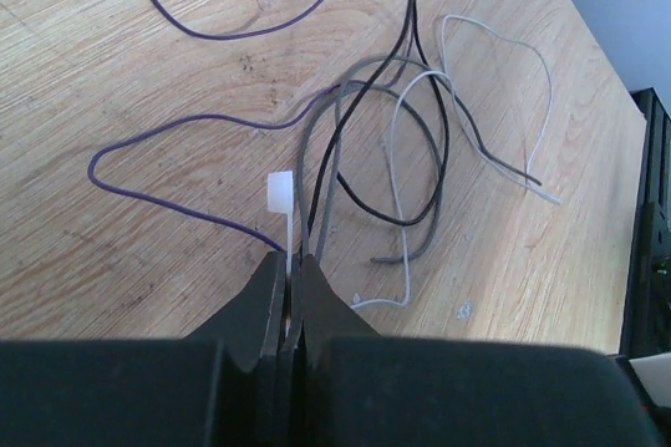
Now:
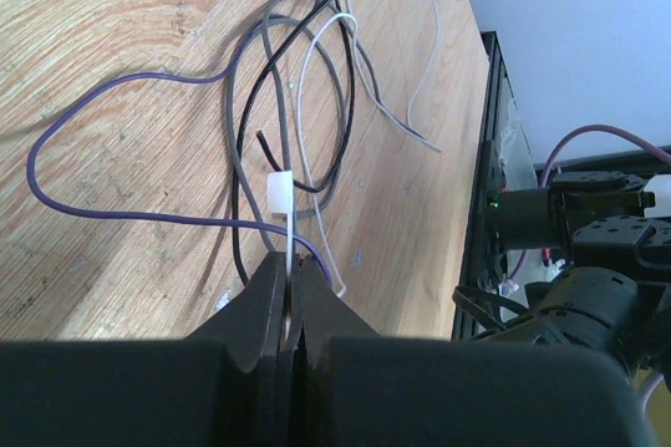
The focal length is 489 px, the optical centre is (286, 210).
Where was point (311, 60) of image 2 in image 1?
[401, 119]
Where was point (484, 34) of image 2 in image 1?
[638, 92]
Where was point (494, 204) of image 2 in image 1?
[663, 271]
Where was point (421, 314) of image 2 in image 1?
hidden
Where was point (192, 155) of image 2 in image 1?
hidden
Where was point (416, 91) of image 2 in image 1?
[537, 149]
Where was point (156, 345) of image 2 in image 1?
on the gripper
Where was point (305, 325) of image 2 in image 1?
on the gripper
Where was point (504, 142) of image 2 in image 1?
out of view
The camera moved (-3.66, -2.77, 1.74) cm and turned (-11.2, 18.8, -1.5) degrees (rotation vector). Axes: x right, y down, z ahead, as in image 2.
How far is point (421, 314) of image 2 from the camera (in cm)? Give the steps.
Match in image 1: hidden, so can't triangulate
Estimated depth ≈ 36.2 cm
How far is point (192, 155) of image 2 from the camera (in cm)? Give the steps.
Match in image 1: hidden, so can't triangulate
Estimated depth ≈ 19.0 cm
